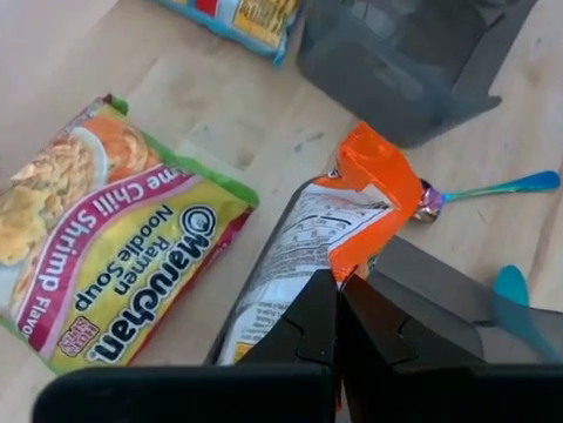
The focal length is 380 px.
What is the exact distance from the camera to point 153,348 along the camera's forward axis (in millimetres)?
226

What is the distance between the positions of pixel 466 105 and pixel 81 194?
0.227m

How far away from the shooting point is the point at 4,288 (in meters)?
0.179

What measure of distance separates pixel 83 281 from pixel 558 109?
414mm

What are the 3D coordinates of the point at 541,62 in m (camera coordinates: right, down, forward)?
(0.252, -0.144, 0.358)

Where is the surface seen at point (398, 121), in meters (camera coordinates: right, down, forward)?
(0.086, -0.066, 0.276)

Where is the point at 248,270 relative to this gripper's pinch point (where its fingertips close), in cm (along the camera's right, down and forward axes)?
(-3.5, 1.9, 14.0)

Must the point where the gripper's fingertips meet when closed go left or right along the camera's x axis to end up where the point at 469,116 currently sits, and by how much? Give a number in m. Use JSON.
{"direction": "right", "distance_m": 0.110}

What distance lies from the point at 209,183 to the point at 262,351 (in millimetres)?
177

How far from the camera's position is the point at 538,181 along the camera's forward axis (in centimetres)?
31.9

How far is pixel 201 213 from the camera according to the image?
8.86 inches

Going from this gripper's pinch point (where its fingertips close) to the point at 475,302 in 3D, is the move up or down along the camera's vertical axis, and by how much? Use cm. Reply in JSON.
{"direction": "down", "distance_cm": 4.5}

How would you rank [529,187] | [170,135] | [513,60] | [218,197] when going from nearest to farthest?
[218,197] → [170,135] → [529,187] → [513,60]

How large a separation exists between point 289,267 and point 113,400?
76mm

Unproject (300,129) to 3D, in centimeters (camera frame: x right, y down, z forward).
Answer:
(1.5, -6.1, 28.3)

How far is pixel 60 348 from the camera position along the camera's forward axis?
182 mm

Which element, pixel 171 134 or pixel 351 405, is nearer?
pixel 351 405

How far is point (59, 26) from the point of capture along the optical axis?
0.262 m

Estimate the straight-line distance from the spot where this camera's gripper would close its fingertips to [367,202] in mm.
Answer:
28

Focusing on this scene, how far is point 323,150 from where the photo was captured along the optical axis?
28.3 cm

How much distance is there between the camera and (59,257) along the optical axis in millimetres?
187

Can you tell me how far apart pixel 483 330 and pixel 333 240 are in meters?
0.219

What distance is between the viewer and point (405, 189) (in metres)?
0.115

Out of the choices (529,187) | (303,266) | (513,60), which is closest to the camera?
(303,266)

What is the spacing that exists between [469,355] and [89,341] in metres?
0.180

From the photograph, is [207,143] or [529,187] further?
[529,187]

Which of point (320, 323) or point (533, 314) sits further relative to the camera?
point (533, 314)
